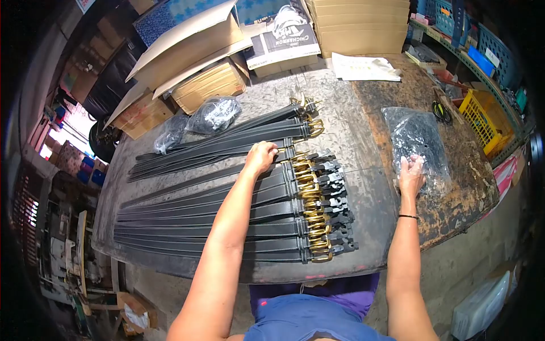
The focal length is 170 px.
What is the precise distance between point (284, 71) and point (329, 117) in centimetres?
41.6

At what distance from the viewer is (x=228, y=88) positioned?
722 mm

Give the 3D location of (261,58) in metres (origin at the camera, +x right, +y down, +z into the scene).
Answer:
(-0.057, -0.502, 0.640)

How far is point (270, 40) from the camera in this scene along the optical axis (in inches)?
23.64

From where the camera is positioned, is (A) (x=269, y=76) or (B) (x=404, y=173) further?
(A) (x=269, y=76)

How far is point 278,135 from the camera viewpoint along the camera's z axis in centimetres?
58.3

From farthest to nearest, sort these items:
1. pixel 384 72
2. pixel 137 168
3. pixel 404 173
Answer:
pixel 137 168
pixel 384 72
pixel 404 173

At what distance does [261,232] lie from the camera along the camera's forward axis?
44.5 cm

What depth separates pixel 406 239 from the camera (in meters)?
0.301

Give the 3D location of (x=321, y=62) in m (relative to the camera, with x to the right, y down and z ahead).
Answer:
(0.252, -0.590, 0.770)

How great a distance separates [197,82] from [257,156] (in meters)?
0.507

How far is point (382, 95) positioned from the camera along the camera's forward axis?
57.6cm

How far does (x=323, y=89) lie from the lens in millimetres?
668

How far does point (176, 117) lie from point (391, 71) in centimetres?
112.9

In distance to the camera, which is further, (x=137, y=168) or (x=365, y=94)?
(x=137, y=168)

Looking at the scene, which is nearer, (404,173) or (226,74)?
(404,173)

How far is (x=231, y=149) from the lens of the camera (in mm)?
631

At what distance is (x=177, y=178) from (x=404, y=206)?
831 mm

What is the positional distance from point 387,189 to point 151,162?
1.044 m

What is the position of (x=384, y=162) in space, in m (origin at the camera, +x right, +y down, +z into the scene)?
(0.343, -0.035, 0.464)

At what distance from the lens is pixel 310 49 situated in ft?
1.972

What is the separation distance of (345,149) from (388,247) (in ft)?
1.066

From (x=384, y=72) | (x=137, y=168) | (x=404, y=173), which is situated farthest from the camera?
(x=137, y=168)
